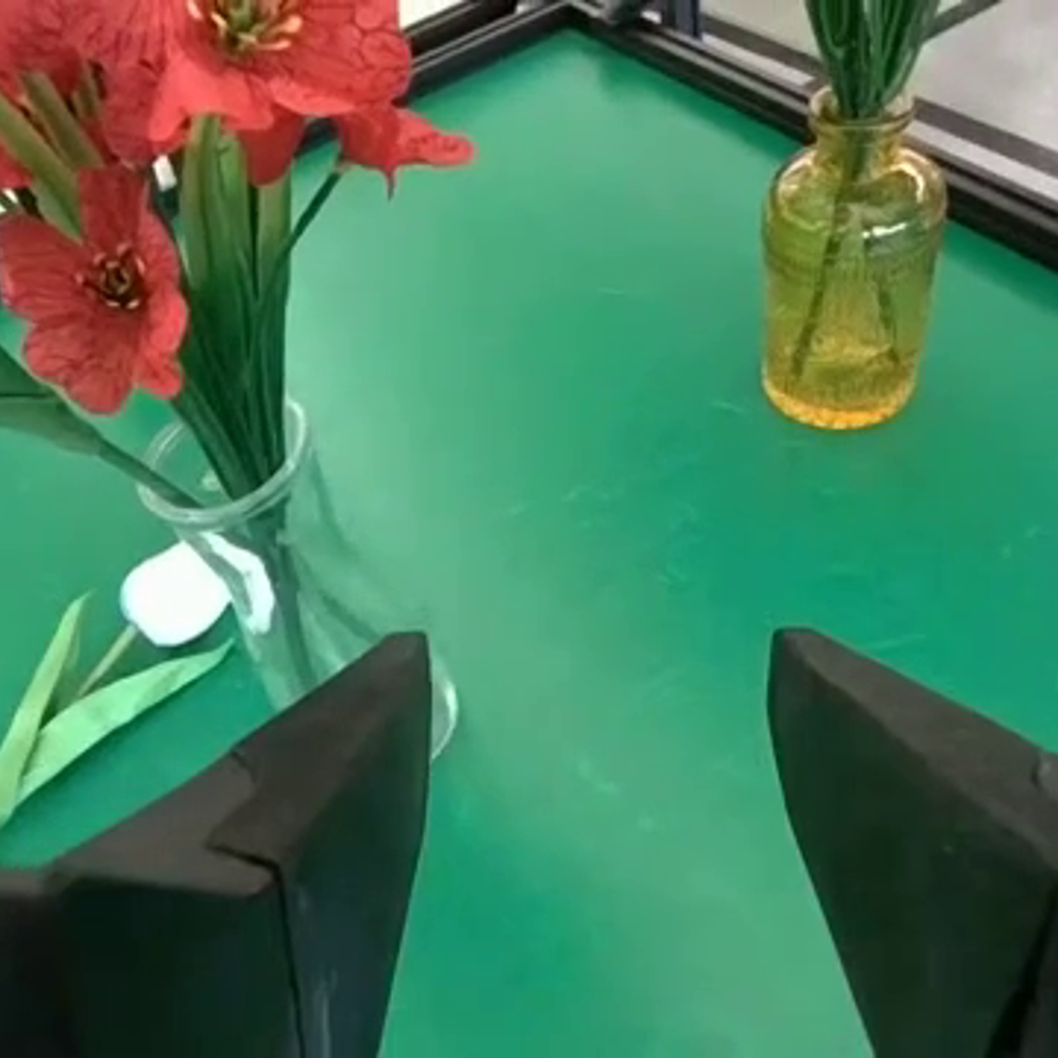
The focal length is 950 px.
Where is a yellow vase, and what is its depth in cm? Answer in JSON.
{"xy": [859, 192], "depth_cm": 33.3}
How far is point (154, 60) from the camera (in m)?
0.113
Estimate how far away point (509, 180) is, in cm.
57.4
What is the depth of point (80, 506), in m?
0.461
